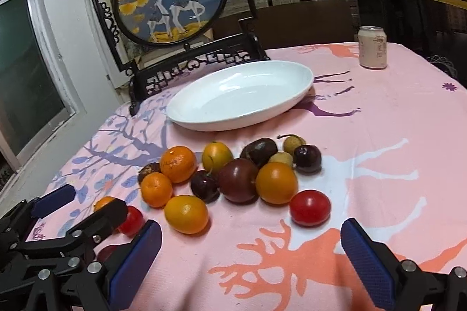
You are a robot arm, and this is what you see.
Width-wise, the red tomato seen at [309, 207] comes in at thirty-three millimetres.
The distance of the red tomato seen at [309, 207] from the yellow-orange fruit seen at [186, 214] is about one hundred millimetres.
The distance between the lens and the red tomato seen at [309, 207] is one hundred fifty-six millimetres.
